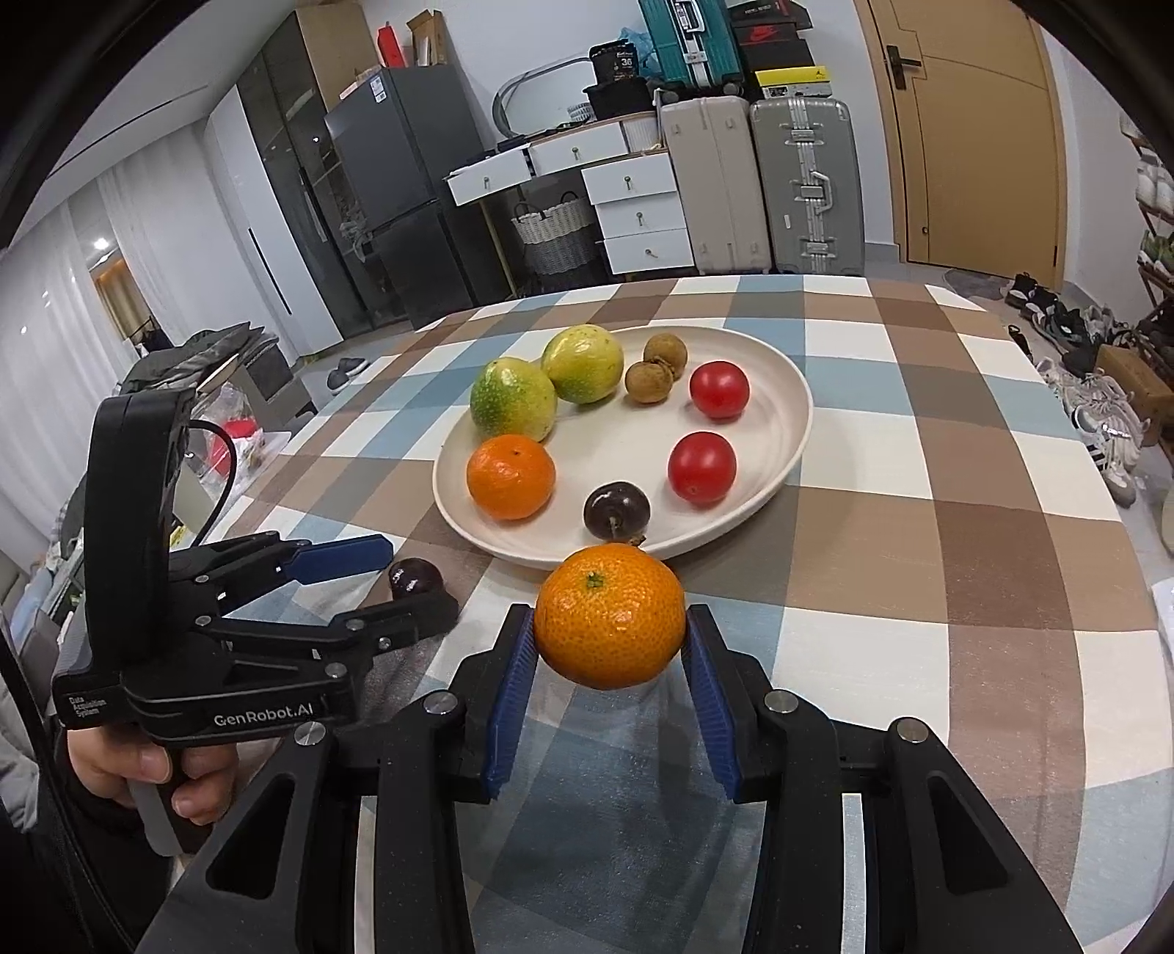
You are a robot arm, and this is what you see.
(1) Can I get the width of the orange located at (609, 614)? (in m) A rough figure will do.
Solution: 0.04
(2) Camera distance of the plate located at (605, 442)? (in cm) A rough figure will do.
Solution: 25
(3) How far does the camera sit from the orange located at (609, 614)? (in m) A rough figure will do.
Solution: 0.11
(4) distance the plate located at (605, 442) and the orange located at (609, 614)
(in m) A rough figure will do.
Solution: 0.15
